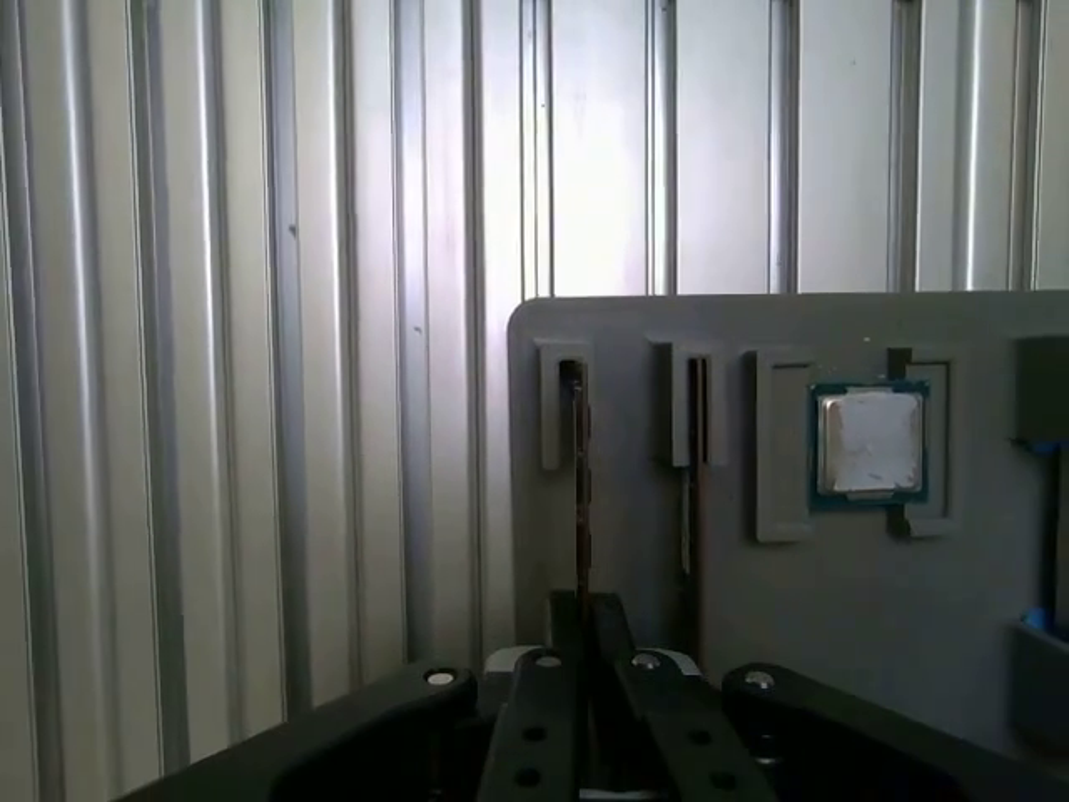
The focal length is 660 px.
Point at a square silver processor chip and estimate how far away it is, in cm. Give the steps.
Position in the image: (871, 426)
Opposite edges: (870, 388), (870, 495)
Span in the image = 495 − 388 = 107 px
True span ≈ 3.2 cm
Depth = focal length × true span / span in the image = 660 × 3.2 / 107 = 19.7 cm
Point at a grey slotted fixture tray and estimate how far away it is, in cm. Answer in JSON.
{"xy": [881, 609], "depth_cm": 20.8}
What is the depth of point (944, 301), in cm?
20.3
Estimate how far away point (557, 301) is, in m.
0.200
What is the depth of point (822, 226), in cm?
20.8
